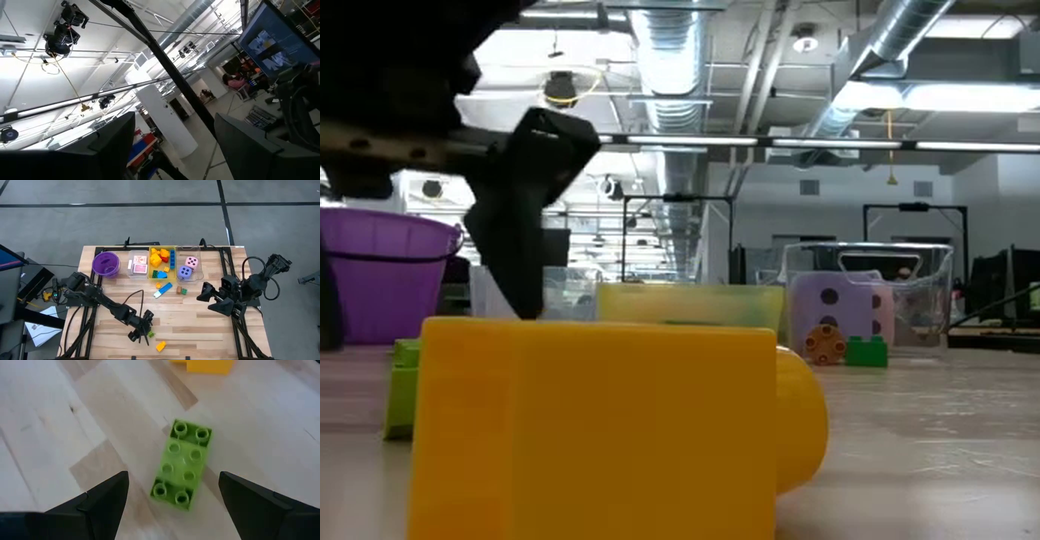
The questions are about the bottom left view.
Estimate how far from the lens the green block at (182, 464) is. Roughly is fine. Don't use digits.
five inches
